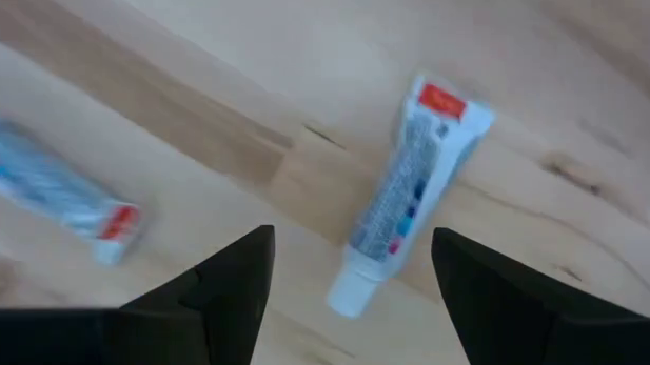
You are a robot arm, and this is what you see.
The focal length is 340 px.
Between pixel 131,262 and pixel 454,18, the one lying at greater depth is pixel 131,262.
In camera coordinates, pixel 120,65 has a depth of 0.151 meters.
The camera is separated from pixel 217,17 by 0.146 meters.
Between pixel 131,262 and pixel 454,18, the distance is 0.185 meters.
